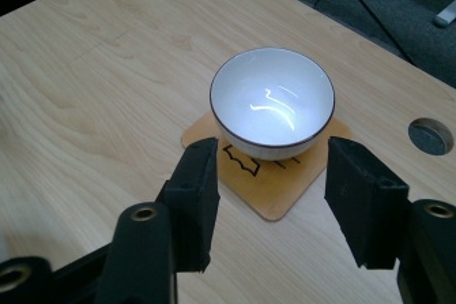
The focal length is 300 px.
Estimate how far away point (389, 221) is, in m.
0.072
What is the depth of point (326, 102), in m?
0.268
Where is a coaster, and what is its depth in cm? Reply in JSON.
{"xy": [270, 183], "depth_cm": 29.6}
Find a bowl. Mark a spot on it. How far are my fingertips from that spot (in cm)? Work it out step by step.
Where the fingertips would meet: pixel (272, 157), depth ≈ 11.2 cm
Bowl: pixel (271, 96), depth ≈ 28.3 cm
Forward = object depth - fingertip depth = 28.3 - 11.2 = 17.1 cm
Right of the fingertips ≈ 1.3 cm
Down from the fingertips ≈ -4.9 cm
Straight-line distance = √(forward² + right² + down²) = √(17.1² + 1.3² + (-4.9)²) = 17.8 cm
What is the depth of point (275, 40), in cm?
40.4
